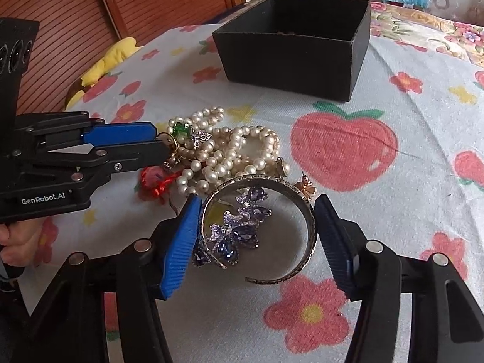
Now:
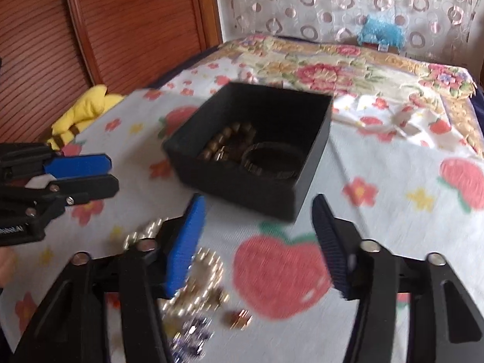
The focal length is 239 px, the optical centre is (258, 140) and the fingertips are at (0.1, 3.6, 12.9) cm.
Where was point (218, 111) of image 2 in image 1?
[263, 15]
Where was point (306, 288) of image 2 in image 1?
[371, 158]
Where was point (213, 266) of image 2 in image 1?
[270, 139]
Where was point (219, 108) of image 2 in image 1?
[264, 13]
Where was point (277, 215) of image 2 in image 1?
[331, 95]
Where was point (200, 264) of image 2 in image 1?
[255, 138]
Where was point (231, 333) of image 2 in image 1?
[293, 209]
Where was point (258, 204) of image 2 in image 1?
[312, 78]
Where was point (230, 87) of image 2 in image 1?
[271, 0]
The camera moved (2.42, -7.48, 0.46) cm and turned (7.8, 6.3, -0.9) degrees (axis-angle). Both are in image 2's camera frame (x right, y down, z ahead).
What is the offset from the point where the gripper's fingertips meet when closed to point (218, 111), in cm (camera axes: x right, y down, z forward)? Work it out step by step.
Match in image 1: (263, 15)
Lens distortion: too large to triangulate
Estimated depth ≈ 27.0 cm
Right of the camera = (x − centre x) × depth ÷ focal length = (218 − 258) × 27.0 ÷ 239 = -4.5 cm
Down from the camera = (y − centre y) × depth ÷ focal length = (111 − 140) × 27.0 ÷ 239 = -3.3 cm
Offset = (right, down, depth) − fingertips = (-4.5, -3.3, 27.0) − (0.1, 3.6, 12.9) = (-4.6, -6.9, 14.1) cm
Between the fingers? no
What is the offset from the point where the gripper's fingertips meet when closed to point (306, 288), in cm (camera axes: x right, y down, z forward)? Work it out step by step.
Match in image 1: (371, 158)
Lens distortion: too large to triangulate
Estimated depth ≈ 14.6 cm
Right of the camera ≈ 3.5 cm
Down from the camera ≈ 10.8 cm
Offset = (right, down, depth) − fingertips = (3.5, 10.8, 14.6) − (0.1, 3.6, 12.9) = (3.4, 7.2, 1.7) cm
Between the fingers? no
